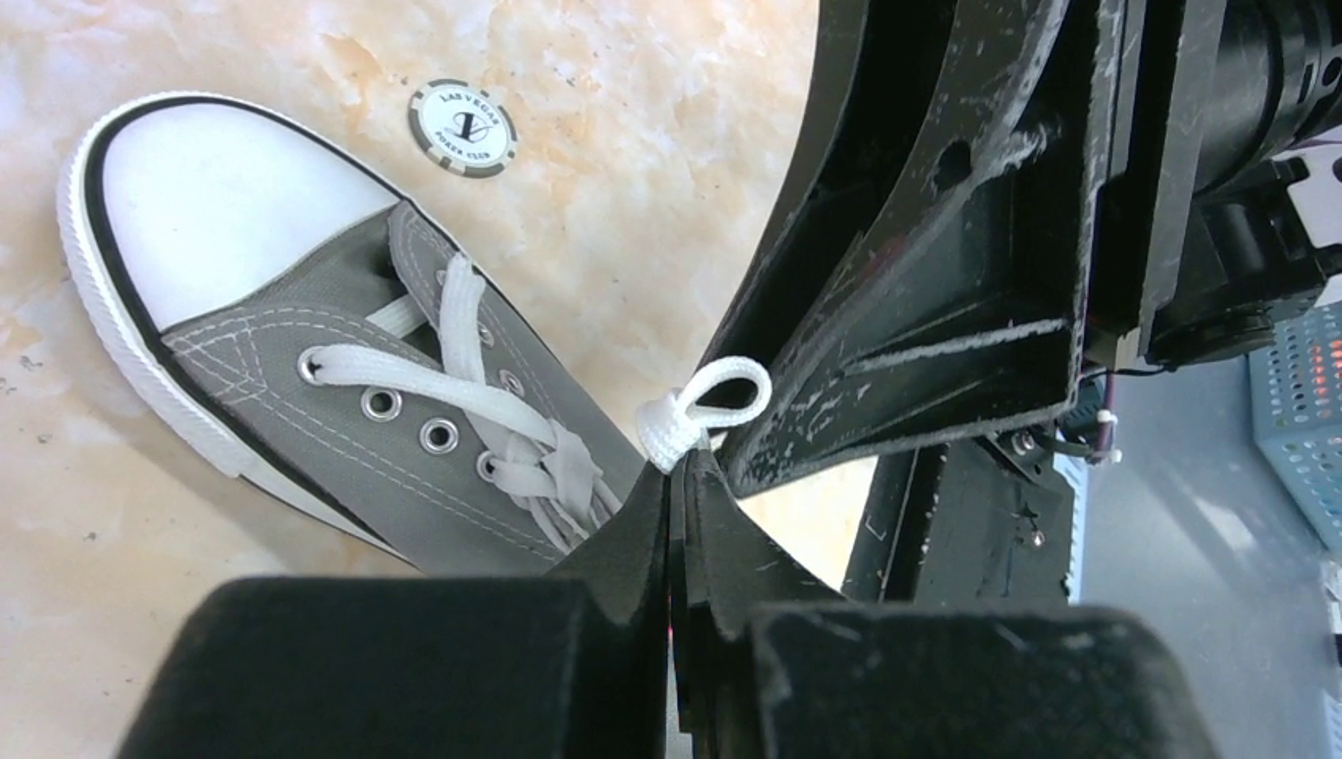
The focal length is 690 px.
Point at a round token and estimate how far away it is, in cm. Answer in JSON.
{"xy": [462, 130], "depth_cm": 25.1}
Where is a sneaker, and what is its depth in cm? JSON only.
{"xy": [309, 331], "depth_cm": 15.9}
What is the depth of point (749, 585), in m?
0.08
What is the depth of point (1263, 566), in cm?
57.2
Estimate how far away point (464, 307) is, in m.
0.17
